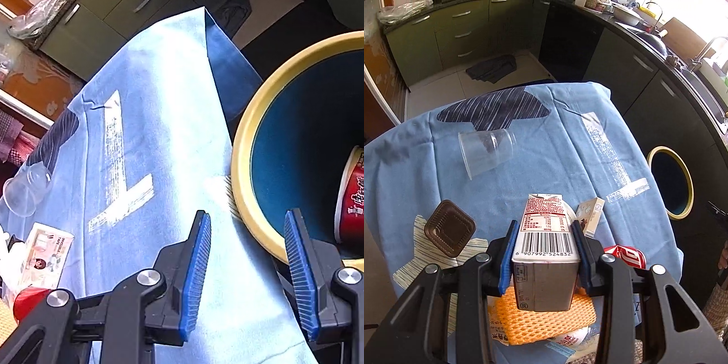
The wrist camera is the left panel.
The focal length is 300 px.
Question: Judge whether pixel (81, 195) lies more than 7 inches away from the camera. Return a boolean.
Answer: true

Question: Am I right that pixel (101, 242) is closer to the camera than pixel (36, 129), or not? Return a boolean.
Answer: true

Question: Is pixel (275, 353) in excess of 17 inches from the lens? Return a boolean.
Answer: false

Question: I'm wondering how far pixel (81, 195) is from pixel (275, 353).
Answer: approx. 11.8 inches

